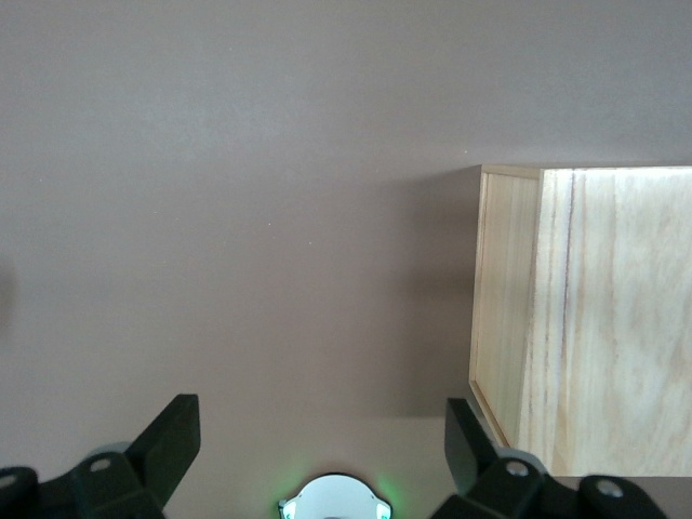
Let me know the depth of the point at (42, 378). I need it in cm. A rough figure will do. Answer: Around 68 cm
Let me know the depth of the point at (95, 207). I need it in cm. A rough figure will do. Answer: Around 61 cm
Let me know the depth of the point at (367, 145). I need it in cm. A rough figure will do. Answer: Around 59 cm
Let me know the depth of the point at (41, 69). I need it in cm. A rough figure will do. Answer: Around 57 cm
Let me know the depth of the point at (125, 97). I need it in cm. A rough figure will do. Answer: Around 58 cm
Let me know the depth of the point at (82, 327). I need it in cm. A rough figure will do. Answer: Around 66 cm
